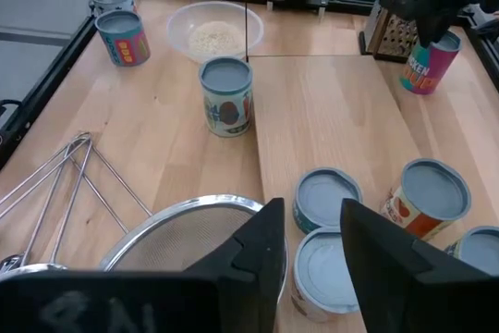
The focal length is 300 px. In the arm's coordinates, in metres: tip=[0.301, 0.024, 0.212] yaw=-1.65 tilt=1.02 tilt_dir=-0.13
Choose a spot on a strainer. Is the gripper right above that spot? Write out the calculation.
Strainer: at (185, 231)
Going straight down, the gripper lands at: (276, 328)
Offset right in the picture ≈ -0.098 m
Offset up in the picture ≈ 0.086 m
Picture right, in the arm's axes = (cos(yaw), sin(yaw)) = (cos(-1.65), sin(-1.65)) = (-0.079, -0.997)
Picture up, in the arm's axes = (-sin(yaw), cos(yaw)) = (0.997, -0.079)
Move = offset right × picture right + offset up × picture up = -0.098 × (-0.079, -0.997) + 0.086 × (0.997, -0.079) = (0.093, 0.091) m
Goal = tip + move = (0.301, 0.024) + (0.093, 0.091) = (0.394, 0.115) m
Distance to move = √(0.093² + 0.091²) = 0.130 m
Lined up (within 0.02 m)? 0.130 ≥ 0.02, so no
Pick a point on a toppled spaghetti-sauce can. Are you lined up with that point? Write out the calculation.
Toppled spaghetti-sauce can: at (427, 202)
Going straight down, the gripper lands at: (276, 328)
Offset right in the picture ≈ 0.133 m
Offset up in the picture ≈ 0.092 m
Picture right, in the arm's axes = (cos(yaw), sin(yaw)) = (cos(-1.65), sin(-1.65)) = (-0.079, -0.997)
Picture up, in the arm's axes = (-sin(yaw), cos(yaw)) = (0.997, -0.079)
Move = offset right × picture right + offset up × picture up = 0.133 × (-0.079, -0.997) + 0.092 × (0.997, -0.079) = (0.081, -0.140) m
Goal = tip + move = (0.301, 0.024) + (0.081, -0.140) = (0.382, -0.116) m
Distance to move = √(0.081² + (-0.140)²) = 0.162 m
Lined up (within 0.02 m)? 0.162 ≥ 0.02, so no
